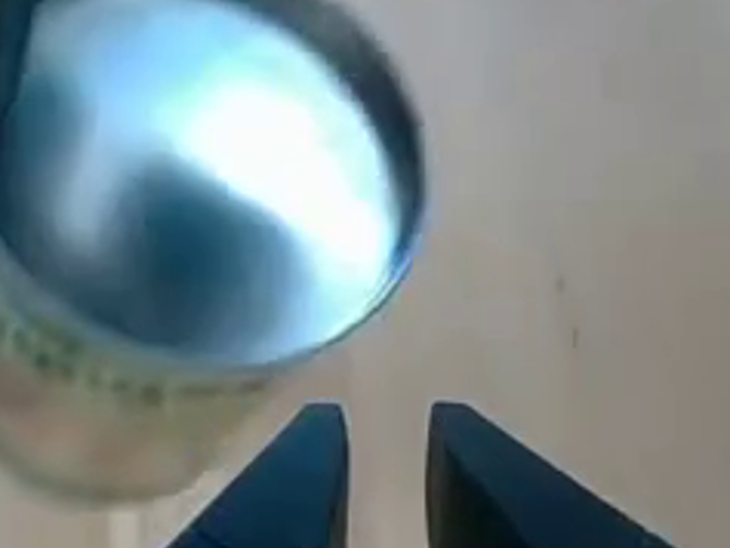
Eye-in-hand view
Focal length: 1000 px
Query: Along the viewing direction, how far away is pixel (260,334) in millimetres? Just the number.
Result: 137
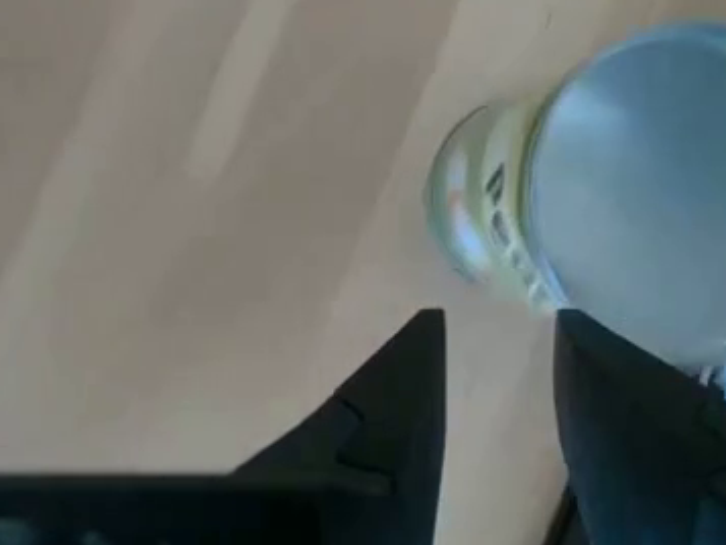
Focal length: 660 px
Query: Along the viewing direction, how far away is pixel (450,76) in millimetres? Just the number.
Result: 210
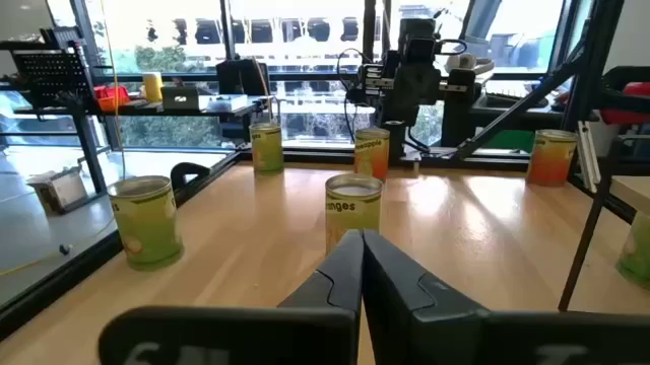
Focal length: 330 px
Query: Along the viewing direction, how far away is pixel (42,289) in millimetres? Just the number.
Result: 343
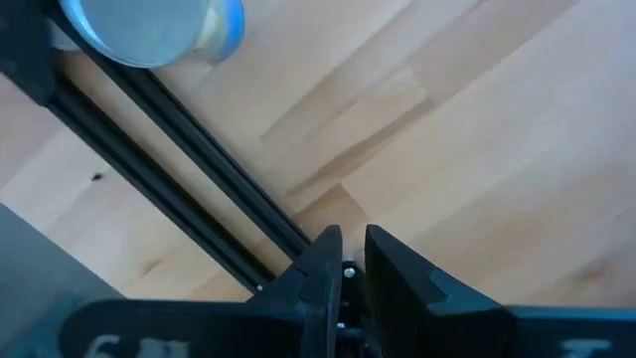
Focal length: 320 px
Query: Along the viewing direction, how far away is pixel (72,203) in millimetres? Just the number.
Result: 296
